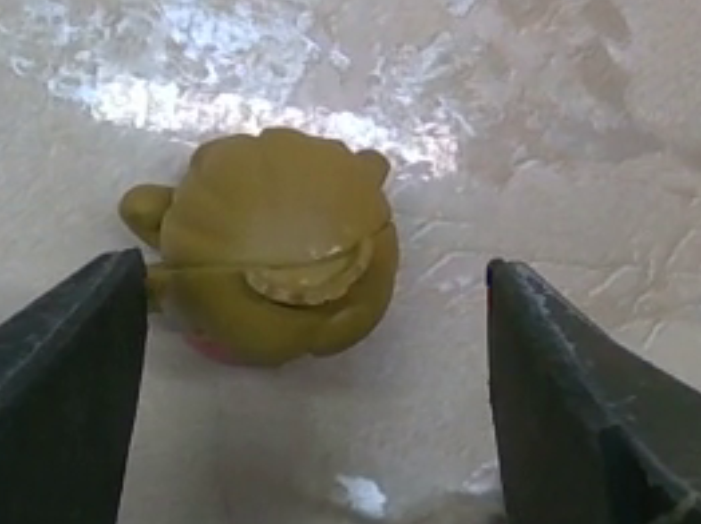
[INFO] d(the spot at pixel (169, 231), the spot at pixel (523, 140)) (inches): 3
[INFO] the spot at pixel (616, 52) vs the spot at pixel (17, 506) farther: spot at pixel (616, 52)
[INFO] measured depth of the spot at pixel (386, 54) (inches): 8
